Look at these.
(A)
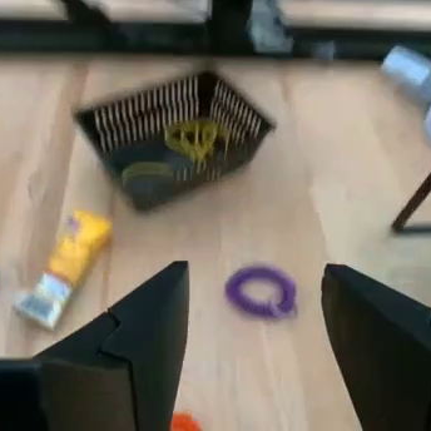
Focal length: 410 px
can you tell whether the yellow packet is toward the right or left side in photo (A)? Left
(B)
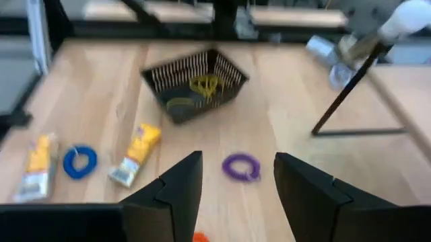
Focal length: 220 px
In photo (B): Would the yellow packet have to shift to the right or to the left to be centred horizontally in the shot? Right
